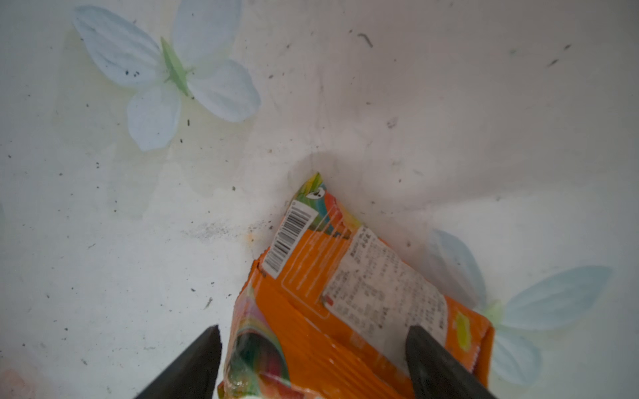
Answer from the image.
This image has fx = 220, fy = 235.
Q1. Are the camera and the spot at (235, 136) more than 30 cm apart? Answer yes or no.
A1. No

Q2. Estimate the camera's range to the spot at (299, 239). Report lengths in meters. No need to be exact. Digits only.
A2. 0.11

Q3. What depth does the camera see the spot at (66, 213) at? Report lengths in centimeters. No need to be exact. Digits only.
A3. 16

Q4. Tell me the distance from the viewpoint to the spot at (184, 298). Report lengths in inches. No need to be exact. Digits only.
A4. 6

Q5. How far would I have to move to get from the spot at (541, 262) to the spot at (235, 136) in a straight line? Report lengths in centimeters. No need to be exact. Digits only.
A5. 19

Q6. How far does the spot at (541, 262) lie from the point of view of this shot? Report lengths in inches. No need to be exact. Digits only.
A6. 5

